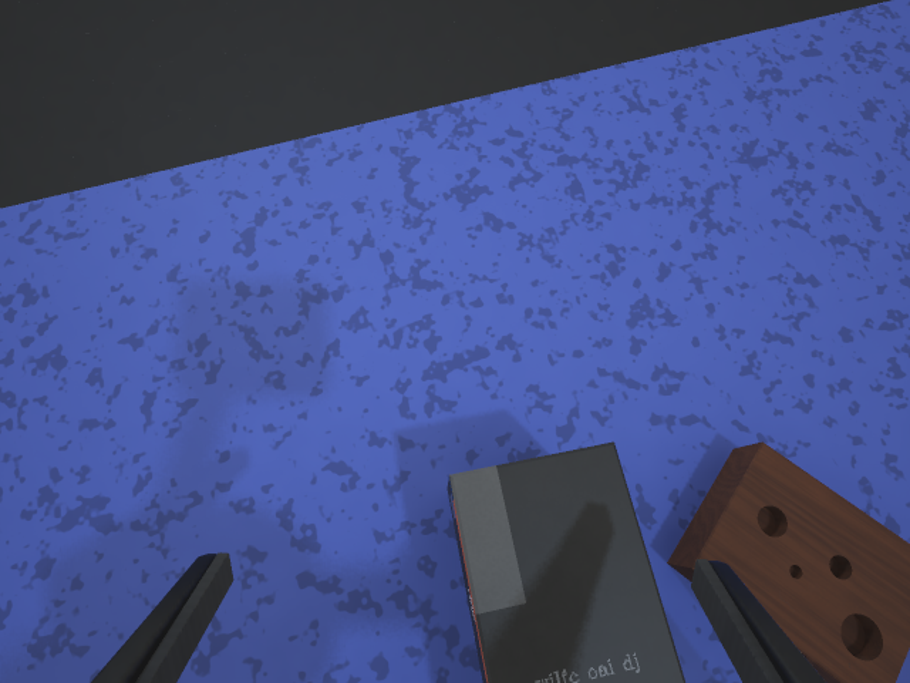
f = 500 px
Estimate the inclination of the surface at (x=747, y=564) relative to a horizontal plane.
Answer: 0 degrees
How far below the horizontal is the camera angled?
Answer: 71 degrees
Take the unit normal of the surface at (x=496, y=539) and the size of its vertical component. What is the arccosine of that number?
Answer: 0 degrees
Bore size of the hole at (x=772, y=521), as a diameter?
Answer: 0.01 m
